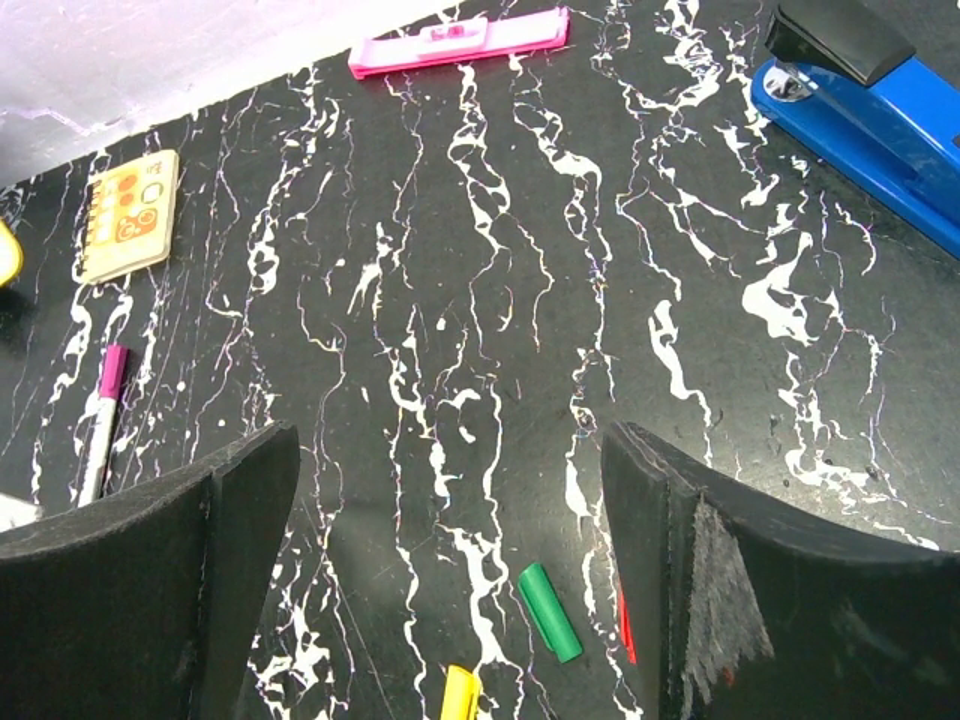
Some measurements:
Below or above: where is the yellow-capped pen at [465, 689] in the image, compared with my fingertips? below
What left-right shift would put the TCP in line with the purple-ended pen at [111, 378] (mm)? left 244 mm
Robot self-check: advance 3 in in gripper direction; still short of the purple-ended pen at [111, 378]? yep
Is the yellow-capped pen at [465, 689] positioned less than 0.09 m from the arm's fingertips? nope
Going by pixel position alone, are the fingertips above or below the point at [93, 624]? above
